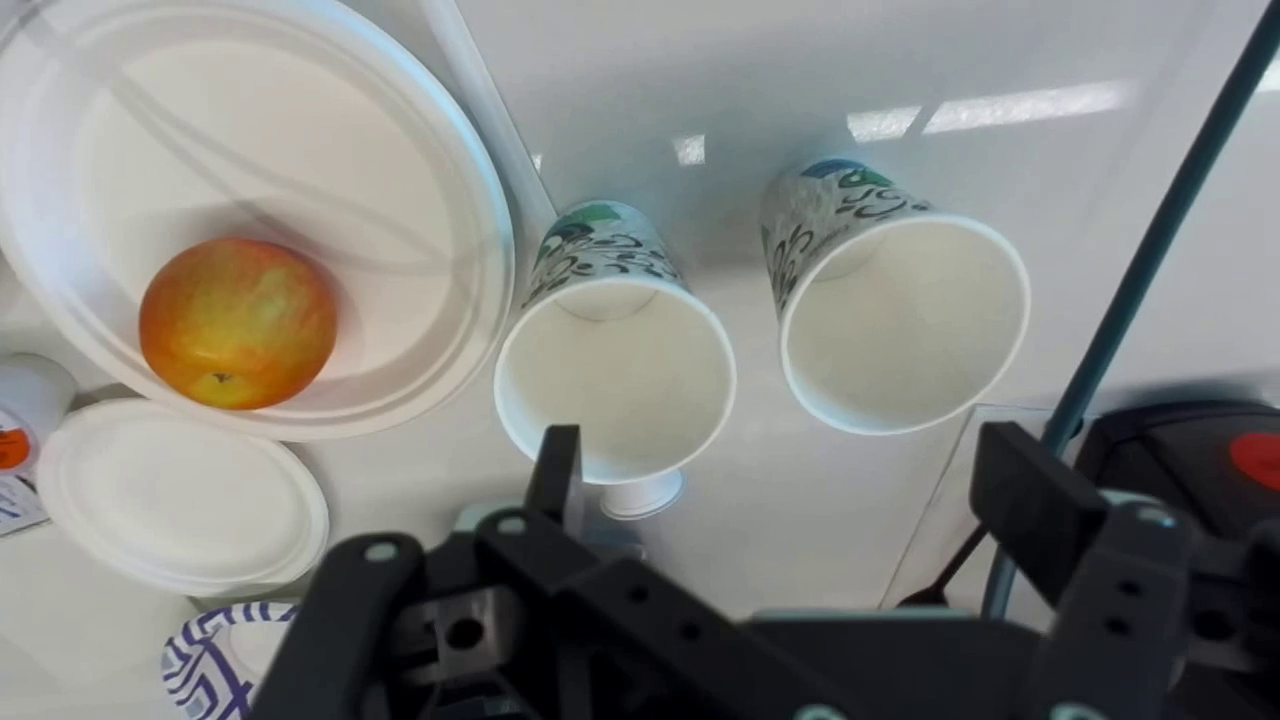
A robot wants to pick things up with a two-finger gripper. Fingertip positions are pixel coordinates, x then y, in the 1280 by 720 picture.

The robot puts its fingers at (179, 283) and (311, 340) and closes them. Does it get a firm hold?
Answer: No

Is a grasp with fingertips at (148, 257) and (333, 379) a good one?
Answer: Yes

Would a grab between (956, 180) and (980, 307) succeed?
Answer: No

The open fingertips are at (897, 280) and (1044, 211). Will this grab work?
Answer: Yes

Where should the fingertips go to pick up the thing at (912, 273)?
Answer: [[745, 303], [978, 188]]

